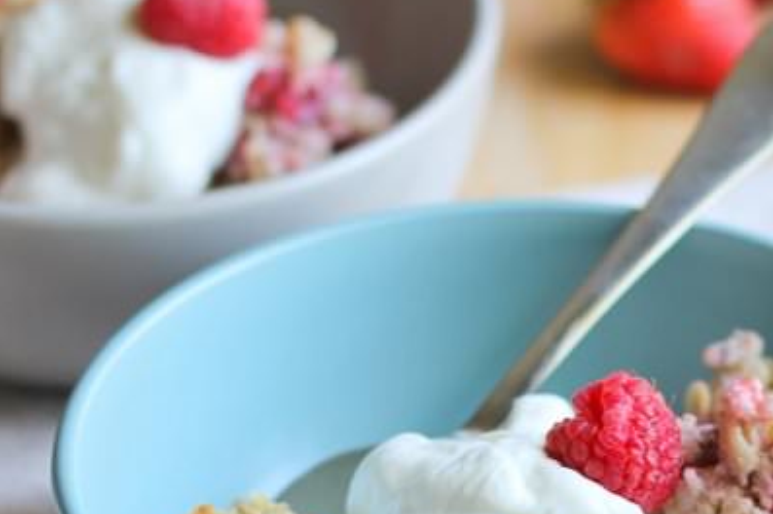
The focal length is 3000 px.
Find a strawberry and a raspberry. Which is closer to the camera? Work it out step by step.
Strawberry: pixel (674, 6), depth ~ 70.7 cm
Raspberry: pixel (622, 440), depth ~ 47.9 cm
Depths: 47.9 < 70.7
Closer: raspberry
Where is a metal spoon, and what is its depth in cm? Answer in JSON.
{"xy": [664, 219], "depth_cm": 54.2}
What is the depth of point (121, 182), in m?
0.57
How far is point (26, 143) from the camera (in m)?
0.59
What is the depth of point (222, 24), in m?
0.58
